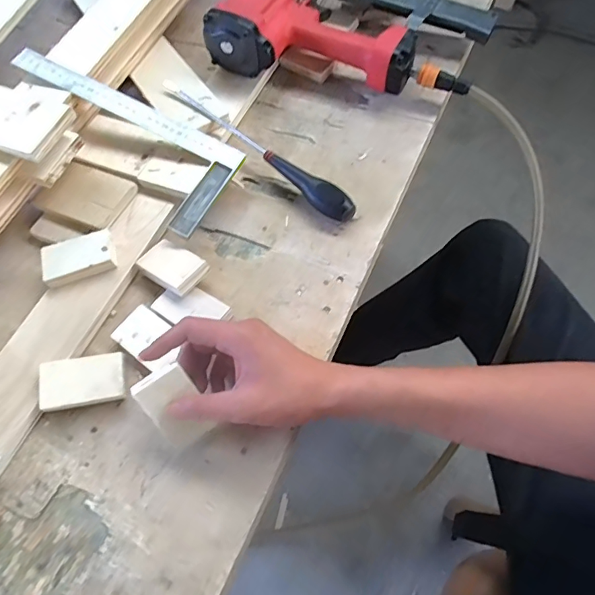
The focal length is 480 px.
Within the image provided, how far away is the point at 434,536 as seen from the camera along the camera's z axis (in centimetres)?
94.4

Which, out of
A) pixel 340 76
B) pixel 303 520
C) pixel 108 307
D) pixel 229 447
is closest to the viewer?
pixel 229 447

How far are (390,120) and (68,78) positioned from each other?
389 mm

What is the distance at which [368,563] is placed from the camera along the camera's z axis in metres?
0.978

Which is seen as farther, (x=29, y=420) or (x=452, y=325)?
(x=452, y=325)

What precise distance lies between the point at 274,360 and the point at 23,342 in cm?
27.5

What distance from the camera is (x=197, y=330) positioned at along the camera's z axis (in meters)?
0.405

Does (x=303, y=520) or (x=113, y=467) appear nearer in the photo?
(x=113, y=467)

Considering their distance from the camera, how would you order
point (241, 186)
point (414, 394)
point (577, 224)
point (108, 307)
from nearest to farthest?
point (414, 394)
point (108, 307)
point (241, 186)
point (577, 224)

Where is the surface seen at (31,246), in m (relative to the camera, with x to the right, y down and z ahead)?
(-0.305, -0.060, 0.563)

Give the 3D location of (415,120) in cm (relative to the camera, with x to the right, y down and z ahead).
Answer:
(14.8, -22.2, 58.0)

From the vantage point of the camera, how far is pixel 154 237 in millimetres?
529

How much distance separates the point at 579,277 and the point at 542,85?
74.4 cm

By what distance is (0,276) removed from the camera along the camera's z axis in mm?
548

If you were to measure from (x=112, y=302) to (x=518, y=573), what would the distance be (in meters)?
0.469

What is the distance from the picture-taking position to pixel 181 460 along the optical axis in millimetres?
440

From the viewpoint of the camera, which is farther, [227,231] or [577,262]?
[577,262]

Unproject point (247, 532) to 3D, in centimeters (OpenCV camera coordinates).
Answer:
(-4.1, 19.3, 40.7)

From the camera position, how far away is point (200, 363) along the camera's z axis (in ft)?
1.459

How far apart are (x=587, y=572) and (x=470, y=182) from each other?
1116 millimetres

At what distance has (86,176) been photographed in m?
0.566

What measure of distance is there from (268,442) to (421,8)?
1.905ft

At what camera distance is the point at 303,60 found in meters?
0.635
